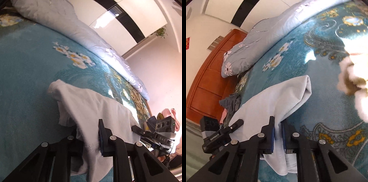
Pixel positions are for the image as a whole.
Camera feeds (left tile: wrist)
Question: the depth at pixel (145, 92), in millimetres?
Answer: about 922 millimetres

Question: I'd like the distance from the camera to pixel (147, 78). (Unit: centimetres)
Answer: about 228.7 centimetres

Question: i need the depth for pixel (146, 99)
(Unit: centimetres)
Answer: about 98.4 centimetres

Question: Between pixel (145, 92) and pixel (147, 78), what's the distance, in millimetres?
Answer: about 1806 millimetres

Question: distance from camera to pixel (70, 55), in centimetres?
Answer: about 32.9 centimetres

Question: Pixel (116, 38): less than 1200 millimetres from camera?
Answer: no

